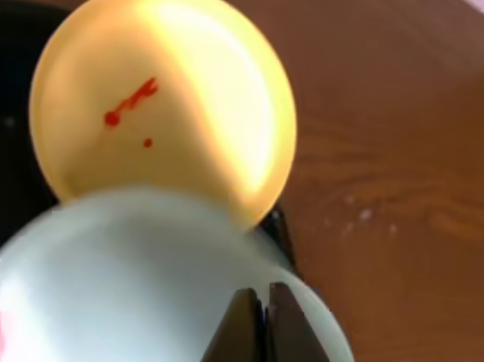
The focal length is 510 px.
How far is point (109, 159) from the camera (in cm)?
33.4
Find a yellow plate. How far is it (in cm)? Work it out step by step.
Pixel: (164, 109)
Edges: (34, 81), (293, 115)
Size in the image = sqrt((293 - 34)**2 + (115 - 81)**2) = 261 px
Actual size ~ 18.3 cm
Distance = focal length * actual size / size in the image = 510 * 18.3 / 261 = 35.8 cm
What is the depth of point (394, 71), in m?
0.57
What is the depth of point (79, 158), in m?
0.32
